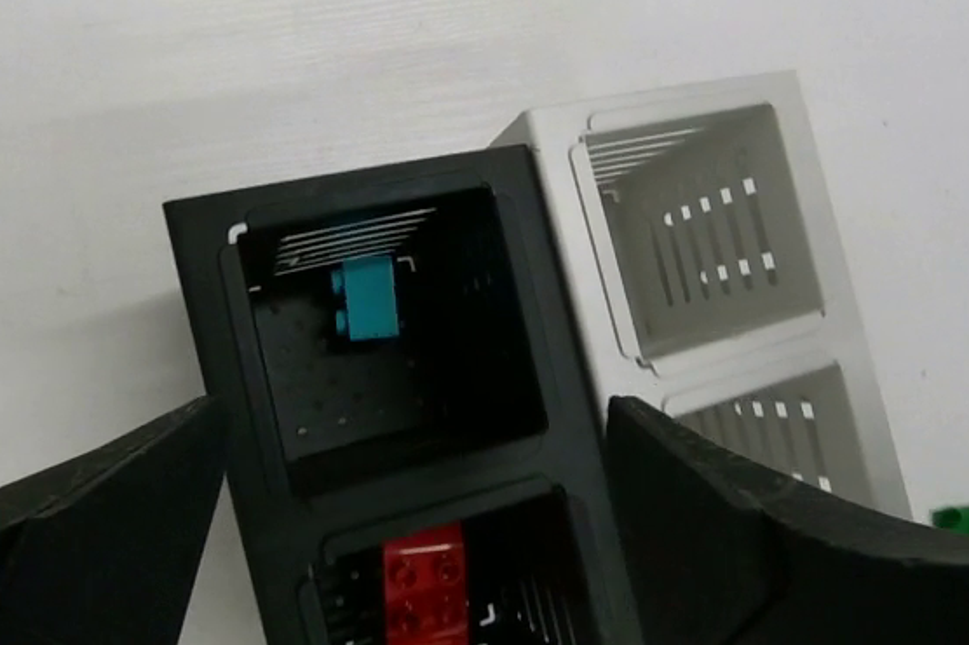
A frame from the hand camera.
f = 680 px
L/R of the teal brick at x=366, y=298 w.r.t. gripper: left
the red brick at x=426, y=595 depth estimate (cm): 25.4
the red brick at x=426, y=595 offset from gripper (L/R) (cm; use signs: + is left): -0.1
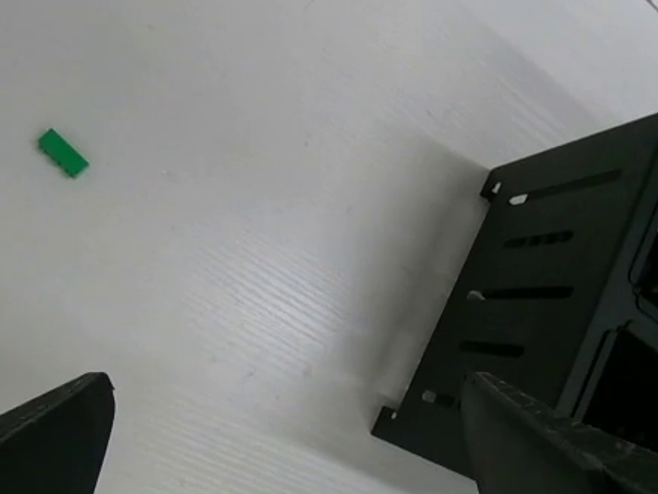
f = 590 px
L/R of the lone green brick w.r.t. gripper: left
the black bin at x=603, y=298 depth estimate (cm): 24.9
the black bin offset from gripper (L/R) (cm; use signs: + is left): -13.2
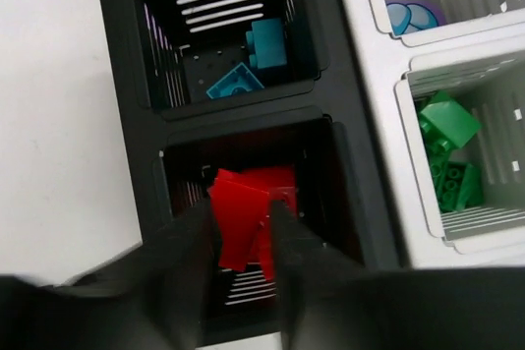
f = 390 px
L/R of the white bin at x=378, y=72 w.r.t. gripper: right
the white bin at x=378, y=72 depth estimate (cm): 16.7
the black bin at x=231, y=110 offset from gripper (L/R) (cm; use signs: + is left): 0.3
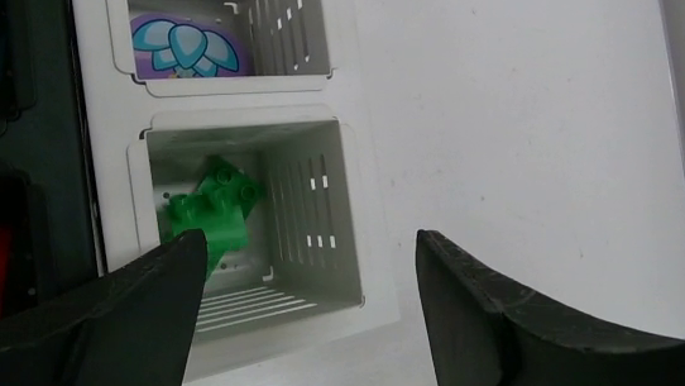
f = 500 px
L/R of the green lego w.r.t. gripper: left
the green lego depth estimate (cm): 25.3
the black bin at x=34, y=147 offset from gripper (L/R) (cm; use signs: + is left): 8.5
